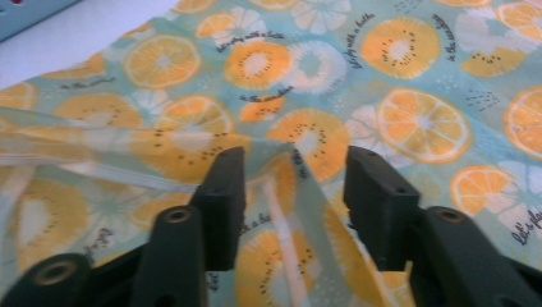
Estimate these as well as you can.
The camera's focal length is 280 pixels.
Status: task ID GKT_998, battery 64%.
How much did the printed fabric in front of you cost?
Can't tell from the photo.
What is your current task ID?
The task ID is GKT_998.
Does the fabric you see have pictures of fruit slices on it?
Yes, it is printed with fruit slices.
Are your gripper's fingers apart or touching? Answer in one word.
Apart
In terms of distance from the camera, does the spot at (302,46) exceed the point @ (288,168)?
yes
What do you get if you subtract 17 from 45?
Subtracting 17 from 45 gives 28.
